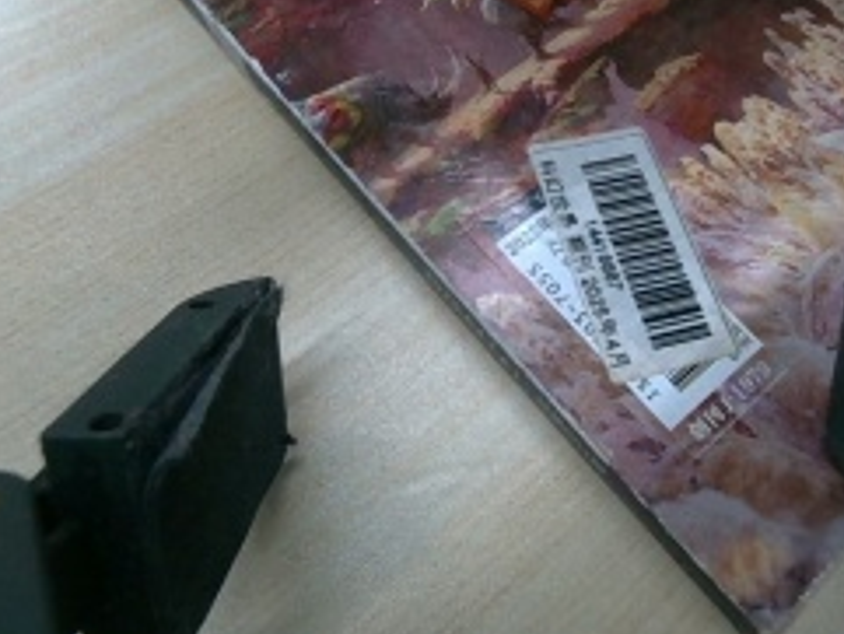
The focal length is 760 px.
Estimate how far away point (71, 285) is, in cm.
11.1
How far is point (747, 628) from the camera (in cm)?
9.2
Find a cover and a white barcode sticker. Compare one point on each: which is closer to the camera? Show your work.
Cover: pixel (828, 61), depth ≈ 13.2 cm
White barcode sticker: pixel (649, 299), depth ≈ 10.8 cm
Depths: 10.8 < 13.2
Closer to the camera: white barcode sticker
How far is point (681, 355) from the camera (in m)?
0.104
